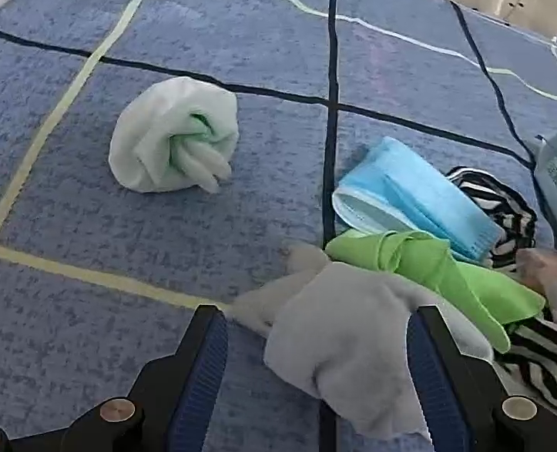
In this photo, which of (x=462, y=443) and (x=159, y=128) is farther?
(x=159, y=128)

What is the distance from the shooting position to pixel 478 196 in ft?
0.843

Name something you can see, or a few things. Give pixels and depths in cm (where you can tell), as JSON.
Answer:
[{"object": "blue face mask", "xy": [411, 209], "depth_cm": 23.5}, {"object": "grey sock", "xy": [355, 351], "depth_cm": 15.2}, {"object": "rolled white-and-green sock", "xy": [173, 136], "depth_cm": 20.8}, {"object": "green cloth", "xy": [432, 270], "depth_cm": 16.9}, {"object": "crumpled clear wrapper", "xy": [551, 282]}]

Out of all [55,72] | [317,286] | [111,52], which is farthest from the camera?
[111,52]

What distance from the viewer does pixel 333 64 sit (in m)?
0.348

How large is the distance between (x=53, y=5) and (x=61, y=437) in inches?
13.83

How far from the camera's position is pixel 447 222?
0.229 metres

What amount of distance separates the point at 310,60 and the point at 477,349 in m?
0.260

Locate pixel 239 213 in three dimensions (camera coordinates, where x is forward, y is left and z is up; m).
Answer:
(0.239, 0.019, 0.006)

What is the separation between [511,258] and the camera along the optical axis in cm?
23.9

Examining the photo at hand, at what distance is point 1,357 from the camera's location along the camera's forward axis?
0.163 metres

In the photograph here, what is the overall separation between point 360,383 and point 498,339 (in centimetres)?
6.8

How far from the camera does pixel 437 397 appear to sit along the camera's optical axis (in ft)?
0.298

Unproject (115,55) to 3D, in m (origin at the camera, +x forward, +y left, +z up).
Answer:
(0.295, 0.113, 0.114)

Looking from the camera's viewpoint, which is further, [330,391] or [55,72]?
[55,72]

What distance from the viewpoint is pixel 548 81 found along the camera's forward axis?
0.464 m

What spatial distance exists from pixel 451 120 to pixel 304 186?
152 millimetres

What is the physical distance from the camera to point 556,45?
54.9cm
